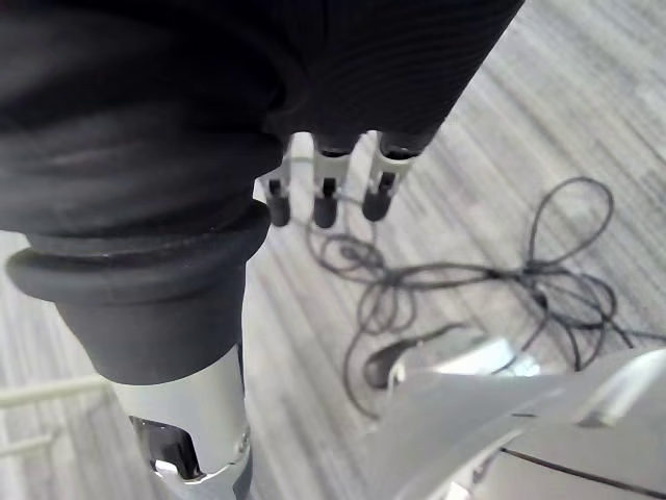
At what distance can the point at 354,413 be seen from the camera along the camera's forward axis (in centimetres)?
59.8

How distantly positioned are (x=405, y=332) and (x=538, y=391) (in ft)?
1.56

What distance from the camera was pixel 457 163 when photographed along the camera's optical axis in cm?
66.1

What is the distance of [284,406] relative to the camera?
2.107 feet

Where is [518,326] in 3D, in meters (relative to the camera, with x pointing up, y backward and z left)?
(-0.116, -0.567, -0.349)

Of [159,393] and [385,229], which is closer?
[159,393]

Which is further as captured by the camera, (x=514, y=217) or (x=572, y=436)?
(x=514, y=217)

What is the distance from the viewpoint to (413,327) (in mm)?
605

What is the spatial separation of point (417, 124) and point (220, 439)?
116mm

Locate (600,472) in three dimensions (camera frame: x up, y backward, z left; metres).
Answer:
(-0.062, -0.091, -0.082)

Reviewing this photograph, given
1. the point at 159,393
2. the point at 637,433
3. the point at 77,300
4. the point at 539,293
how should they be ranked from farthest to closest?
the point at 539,293
the point at 637,433
the point at 159,393
the point at 77,300

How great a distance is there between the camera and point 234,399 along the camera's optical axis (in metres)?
0.10

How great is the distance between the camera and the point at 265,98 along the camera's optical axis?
0.05 meters

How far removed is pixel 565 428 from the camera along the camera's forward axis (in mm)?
103

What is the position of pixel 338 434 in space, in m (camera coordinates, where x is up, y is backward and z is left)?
(-0.328, -0.599, -0.027)

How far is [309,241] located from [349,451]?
42.2cm

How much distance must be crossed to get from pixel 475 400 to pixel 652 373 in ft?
0.25

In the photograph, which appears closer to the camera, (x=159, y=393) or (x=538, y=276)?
(x=159, y=393)

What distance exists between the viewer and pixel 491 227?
0.62 m

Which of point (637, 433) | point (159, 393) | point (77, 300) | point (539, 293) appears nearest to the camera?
point (77, 300)

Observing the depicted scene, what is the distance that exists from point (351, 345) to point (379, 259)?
0.597ft

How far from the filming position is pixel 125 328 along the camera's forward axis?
0.193ft

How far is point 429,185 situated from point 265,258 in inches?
15.38
